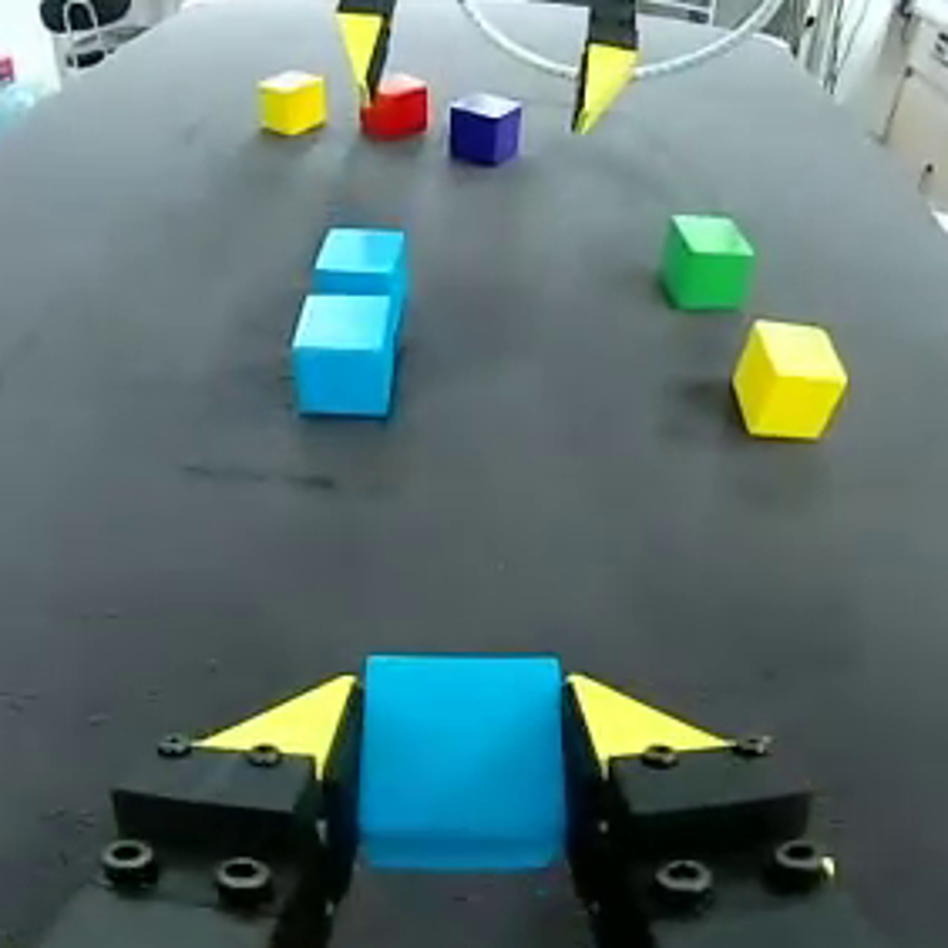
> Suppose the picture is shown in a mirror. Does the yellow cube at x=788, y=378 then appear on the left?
yes
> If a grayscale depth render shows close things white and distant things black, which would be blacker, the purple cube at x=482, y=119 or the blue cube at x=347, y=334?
the purple cube
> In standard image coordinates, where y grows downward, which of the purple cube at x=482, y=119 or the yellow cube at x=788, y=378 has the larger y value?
the yellow cube
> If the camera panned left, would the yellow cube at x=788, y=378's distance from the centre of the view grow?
yes
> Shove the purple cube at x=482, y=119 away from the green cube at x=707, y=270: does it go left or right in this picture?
left
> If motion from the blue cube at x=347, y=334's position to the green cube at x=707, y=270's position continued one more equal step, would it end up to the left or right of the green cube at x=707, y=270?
right
